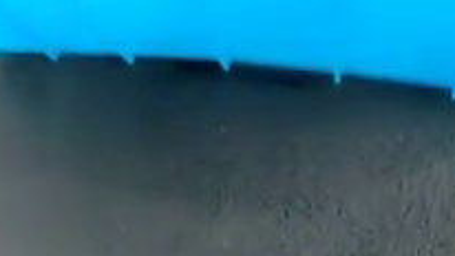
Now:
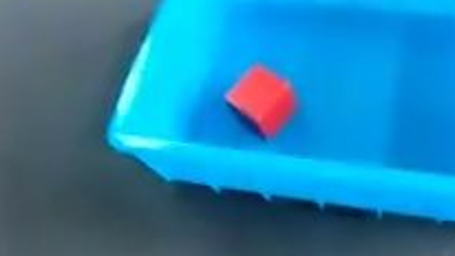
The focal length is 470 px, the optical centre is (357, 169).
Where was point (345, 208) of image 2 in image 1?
[273, 70]
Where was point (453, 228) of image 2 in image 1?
out of view
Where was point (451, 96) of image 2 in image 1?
out of view
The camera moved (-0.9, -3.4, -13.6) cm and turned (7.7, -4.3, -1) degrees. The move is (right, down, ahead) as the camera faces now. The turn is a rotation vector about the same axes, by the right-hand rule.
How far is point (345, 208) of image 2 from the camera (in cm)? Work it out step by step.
Same point in image 1: (273, 70)
Lens distortion: small
Without the rotation = (273, 70) rotated by (-7.7, 4.3, 1) degrees = (311, 134)
Parallax in y = 134 - 208 = -74 px
Pixels from centre = 134 - 169 = -35 px
Depth = (focal length * move down - pixels from centre * move ahead) / parallax = (470 * (-3.4) - (-35) * (-13.6)) / (-74) = (-1598 - 476) / (-74) = -2074 / (-74) = 28.0 cm
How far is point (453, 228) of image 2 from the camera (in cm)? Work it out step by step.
Same point in image 1: out of view, so can't triangulate
Depth by eye: about 27.1 cm
